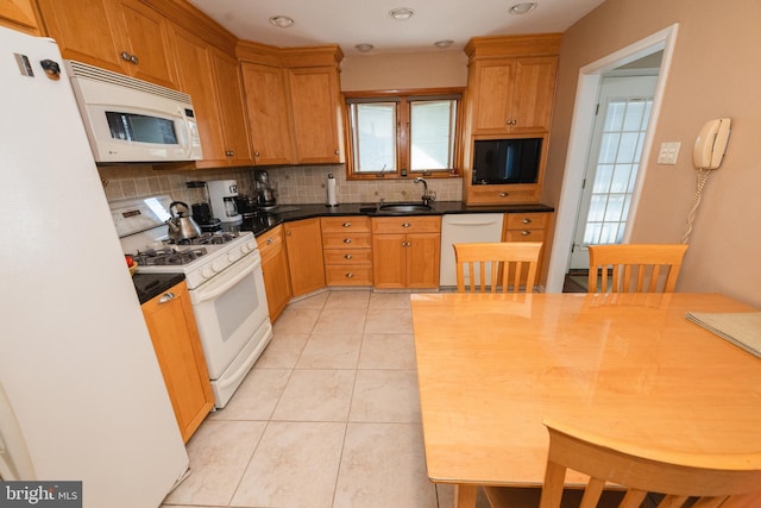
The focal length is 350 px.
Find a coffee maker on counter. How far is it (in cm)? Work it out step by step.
Pixel: (203, 208)
Endpoints: (194, 181), (211, 232)
Size in pixels = √((211 − 194)² + (232 − 181)²) = 54 px
Physical size ≈ 34.3 cm
Depth = focal length × physical size ÷ size in pixels = 350 × 34.3 ÷ 54 = 222.3 cm
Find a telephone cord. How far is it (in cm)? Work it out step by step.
Pixel: (696, 202)
Endpoints: (684, 243), (704, 169)
Size in pixels = √((704 − 684)² + (243 − 169)²) = 77 px
Physical size ≈ 32.4 cm
Depth = focal length × physical size ÷ size in pixels = 350 × 32.4 ÷ 77 = 147.3 cm
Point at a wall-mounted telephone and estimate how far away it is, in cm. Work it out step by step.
Pixel: (711, 144)
Endpoints: (700, 168), (723, 118)
Size in pixels = √((723 − 700)² + (168 − 118)²) = 55 px
Physical size ≈ 22.2 cm
Depth = focal length × physical size ÷ size in pixels = 350 × 22.2 ÷ 55 = 141.3 cm
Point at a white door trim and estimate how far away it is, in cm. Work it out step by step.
Pixel: (586, 133)
Endpoints: (546, 290), (674, 24)
Size in pixels = √((674 − 546)² + (290 − 24)²) = 295 px
Physical size ≈ 193.7 cm
Depth = focal length × physical size ÷ size in pixels = 350 × 193.7 ÷ 295 = 229.8 cm
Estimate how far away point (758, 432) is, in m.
0.899
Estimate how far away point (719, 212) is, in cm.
144.7
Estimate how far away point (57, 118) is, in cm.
105.8
